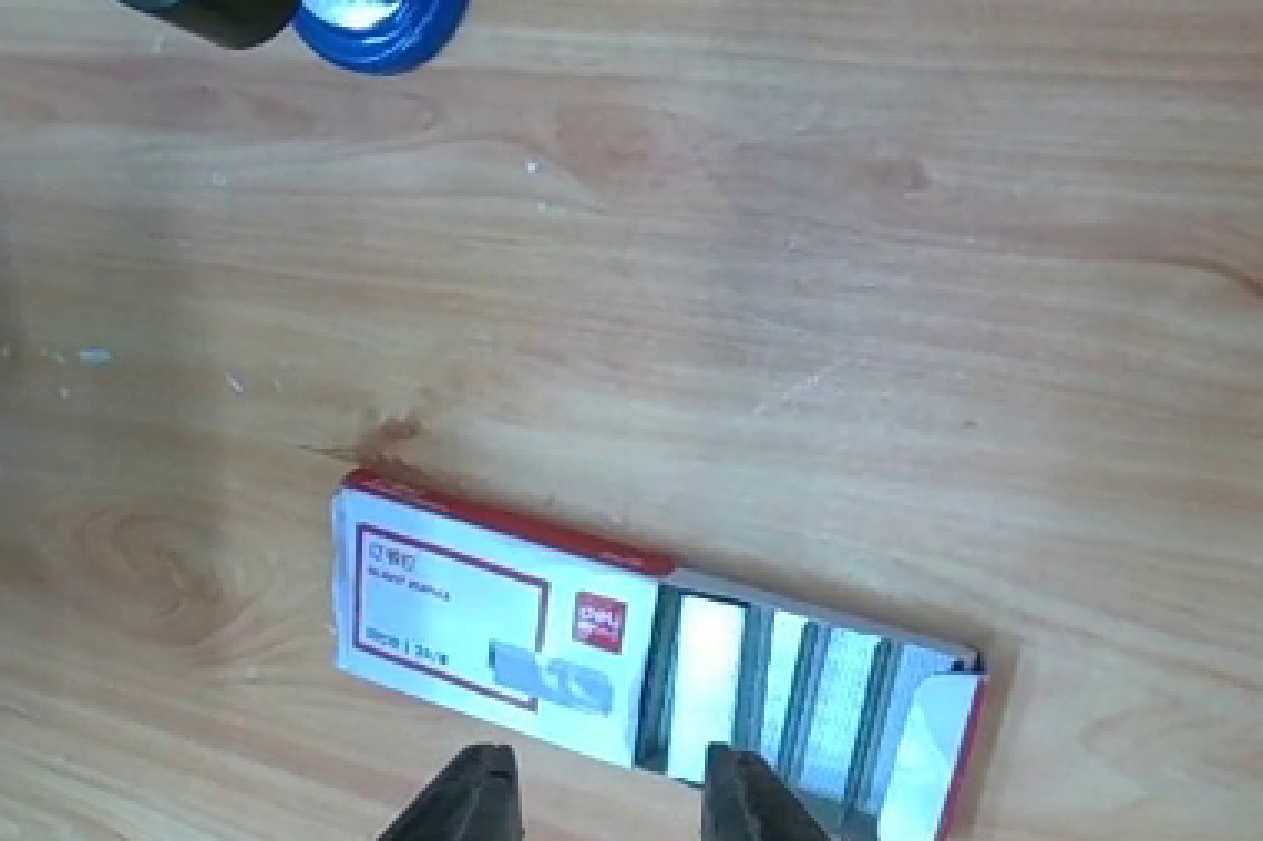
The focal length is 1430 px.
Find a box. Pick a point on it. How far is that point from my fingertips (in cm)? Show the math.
Where the fingertips would meet: pixel (550, 777), depth ≈ 14.9 cm
Box: pixel (520, 619), depth ≈ 26.1 cm
Forward = object depth − fingertip depth = 26.1 − 14.9 = 11.2 cm
Right of the fingertips ≈ -1.0 cm
Down from the fingertips ≈ -1.5 cm
Straight-line distance = √(forward² + right² + down²) = √(11.2² + (-1.0)² + (-1.5)²) = 11.3 cm
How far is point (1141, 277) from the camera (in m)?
0.206
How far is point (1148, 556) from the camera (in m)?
0.219
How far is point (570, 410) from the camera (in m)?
0.256
